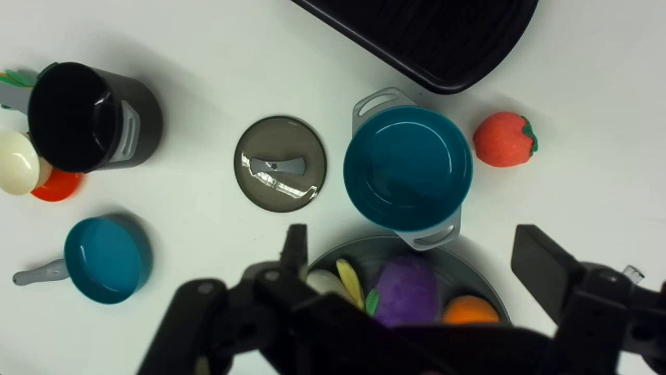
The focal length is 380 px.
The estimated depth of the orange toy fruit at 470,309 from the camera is 387 millimetres.
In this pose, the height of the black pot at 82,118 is 86 millimetres.
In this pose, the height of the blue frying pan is 27 millimetres.
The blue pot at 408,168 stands 92 millimetres high.
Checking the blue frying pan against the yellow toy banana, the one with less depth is the yellow toy banana.
